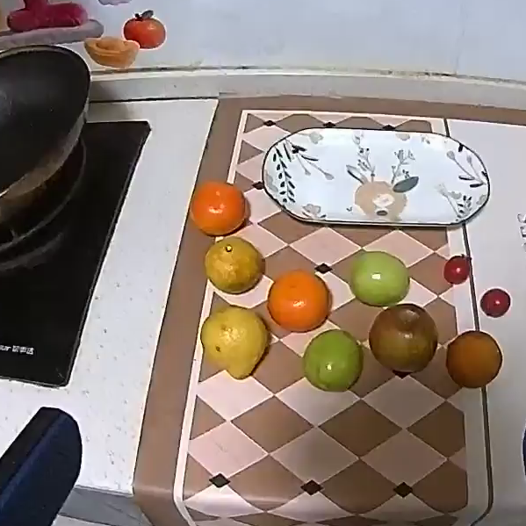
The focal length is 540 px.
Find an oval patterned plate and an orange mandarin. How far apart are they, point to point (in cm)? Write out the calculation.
Oval patterned plate: at (377, 177), depth ≈ 65.2 cm
Orange mandarin: at (219, 208), depth ≈ 58.1 cm
Gap in the image plane ≈ 18.8 cm
Depth gap = 65.2 - 58.1 = 7.1 cm
Total distance = sqrt(gap in the image plane^2 + depth gap^2) = sqrt(18.8^2 + 7.1^2) = 20.1 cm
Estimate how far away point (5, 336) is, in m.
0.527
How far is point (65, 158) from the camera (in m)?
0.525
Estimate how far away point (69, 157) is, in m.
0.580
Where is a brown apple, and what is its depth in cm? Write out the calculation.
Position in the image: (403, 338)
Edges: (372, 323), (434, 354)
Size in the image = sqrt((434 - 372)^2 + (354 - 323)^2) = 69 px
True size ≈ 6.6 cm
Distance from the camera = focal length * true size / size in the image = 540 * 6.6 / 69 = 51.7 cm
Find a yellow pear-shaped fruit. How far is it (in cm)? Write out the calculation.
Position in the image: (234, 340)
Edges: (199, 336), (268, 348)
Size in the image = sqrt((268 - 199)^2 + (348 - 336)^2) = 70 px
True size ≈ 6.4 cm
Distance from the camera = focal length * true size / size in the image = 540 * 6.4 / 70 = 49.4 cm
